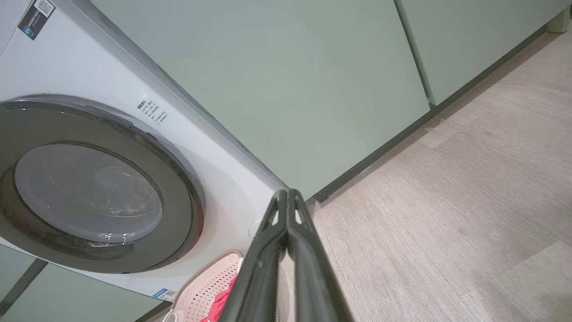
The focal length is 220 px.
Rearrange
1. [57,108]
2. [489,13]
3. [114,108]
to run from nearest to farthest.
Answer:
[57,108]
[114,108]
[489,13]

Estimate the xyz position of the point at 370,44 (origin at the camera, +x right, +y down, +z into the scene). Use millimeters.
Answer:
(174, -284, 455)

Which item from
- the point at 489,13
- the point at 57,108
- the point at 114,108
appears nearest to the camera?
the point at 57,108

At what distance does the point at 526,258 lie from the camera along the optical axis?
35.7 cm

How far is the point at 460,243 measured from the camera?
1.429ft

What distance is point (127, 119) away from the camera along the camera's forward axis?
419mm

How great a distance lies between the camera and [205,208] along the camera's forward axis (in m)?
0.583

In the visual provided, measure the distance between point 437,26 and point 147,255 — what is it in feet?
2.999

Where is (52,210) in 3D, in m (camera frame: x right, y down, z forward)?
(-0.599, 0.079, 0.525)

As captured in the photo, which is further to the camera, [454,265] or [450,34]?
[450,34]

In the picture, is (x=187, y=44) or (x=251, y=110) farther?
(x=251, y=110)

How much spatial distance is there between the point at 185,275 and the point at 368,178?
2.243 ft

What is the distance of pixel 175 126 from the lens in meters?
0.447

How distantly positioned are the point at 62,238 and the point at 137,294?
1.142 ft

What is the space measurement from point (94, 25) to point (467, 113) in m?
0.874

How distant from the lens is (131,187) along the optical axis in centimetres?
54.2

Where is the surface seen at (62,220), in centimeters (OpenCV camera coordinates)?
(-59.0, 10.8, 54.4)

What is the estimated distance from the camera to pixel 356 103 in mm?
523

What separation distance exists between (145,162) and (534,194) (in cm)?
78.1

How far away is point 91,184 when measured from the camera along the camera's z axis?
1.689ft

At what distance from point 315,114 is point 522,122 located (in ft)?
1.618

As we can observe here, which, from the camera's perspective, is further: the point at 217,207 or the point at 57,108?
the point at 217,207

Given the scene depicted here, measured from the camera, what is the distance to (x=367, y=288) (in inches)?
19.64
